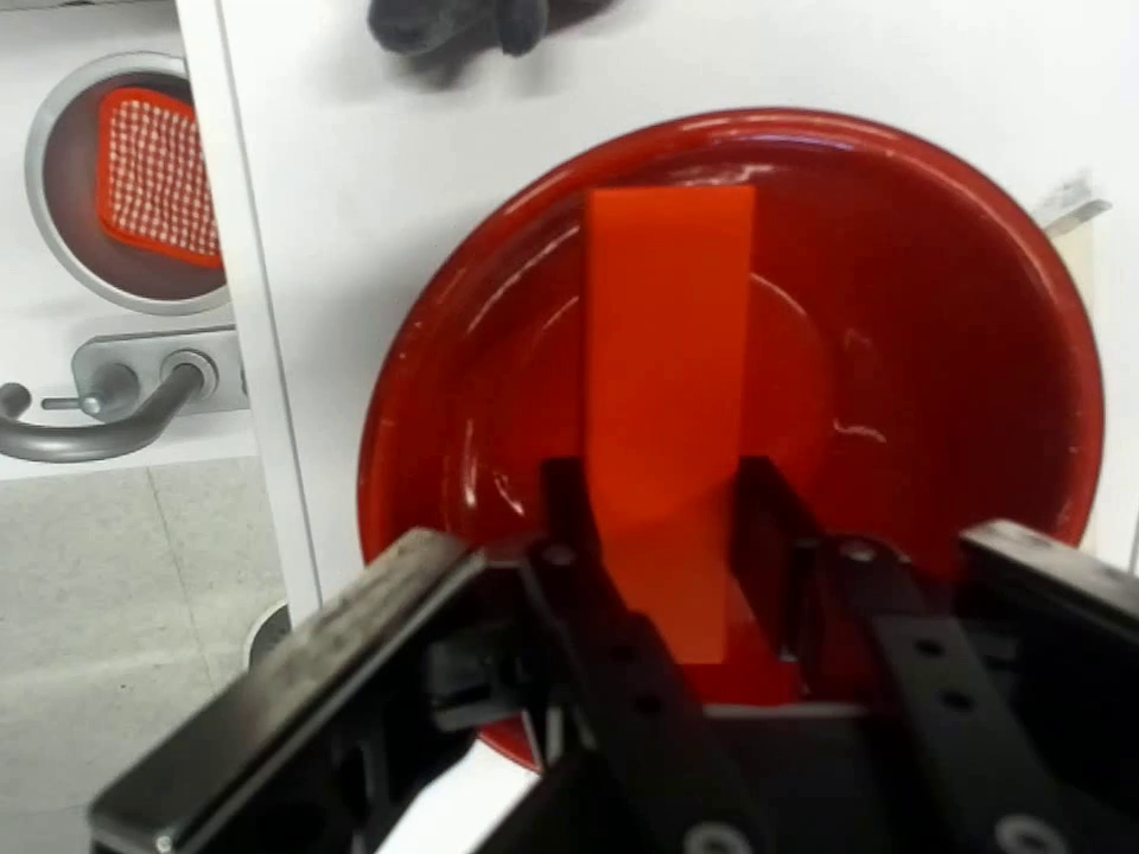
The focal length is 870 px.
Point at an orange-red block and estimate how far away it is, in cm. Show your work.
Position in the image: (668, 345)
Edge pixels: (586, 424), (743, 426)
Apparent size = sqrt((743 - 586)**2 + (426 - 424)**2) = 157 px
Physical size ~ 2.9 cm
Depth = focal length * physical size / apparent size = 870 * 2.9 / 157 = 16.1 cm
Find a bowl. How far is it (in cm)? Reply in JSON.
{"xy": [940, 308], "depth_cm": 18.5}
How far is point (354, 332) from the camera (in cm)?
22.0
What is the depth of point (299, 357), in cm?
22.1
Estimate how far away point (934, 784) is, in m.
0.08
